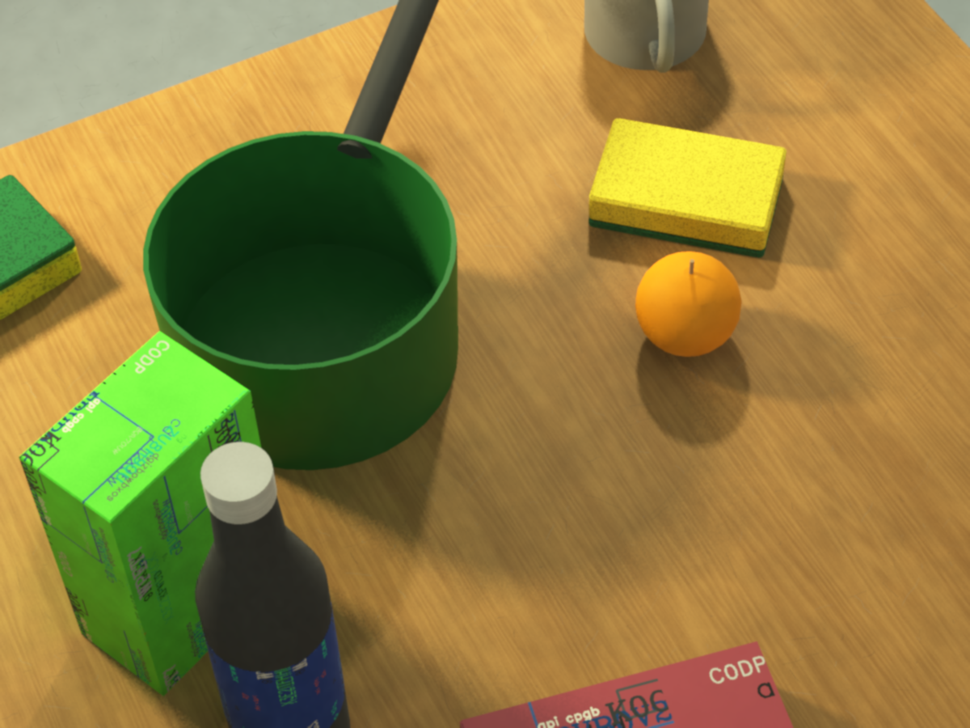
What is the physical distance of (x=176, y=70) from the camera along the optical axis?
2496mm

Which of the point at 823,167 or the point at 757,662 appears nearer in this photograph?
the point at 757,662

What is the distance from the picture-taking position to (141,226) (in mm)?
1246

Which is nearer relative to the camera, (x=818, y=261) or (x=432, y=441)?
(x=432, y=441)

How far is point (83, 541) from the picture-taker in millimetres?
964

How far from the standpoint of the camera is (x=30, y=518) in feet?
3.668

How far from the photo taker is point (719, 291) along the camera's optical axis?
1139mm

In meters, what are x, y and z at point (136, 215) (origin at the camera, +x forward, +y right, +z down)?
(1.251, -0.213, -0.091)

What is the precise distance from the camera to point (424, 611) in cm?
107.6

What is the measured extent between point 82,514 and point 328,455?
21.1 cm

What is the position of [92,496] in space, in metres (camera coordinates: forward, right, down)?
(0.929, -0.178, 0.060)

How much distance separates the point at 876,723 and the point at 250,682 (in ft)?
1.051

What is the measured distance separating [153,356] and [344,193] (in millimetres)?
247

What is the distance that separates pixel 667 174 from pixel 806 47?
169 millimetres

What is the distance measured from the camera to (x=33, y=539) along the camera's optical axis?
111.0cm

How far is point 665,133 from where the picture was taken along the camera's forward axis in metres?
1.246

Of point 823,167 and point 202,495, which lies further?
point 823,167
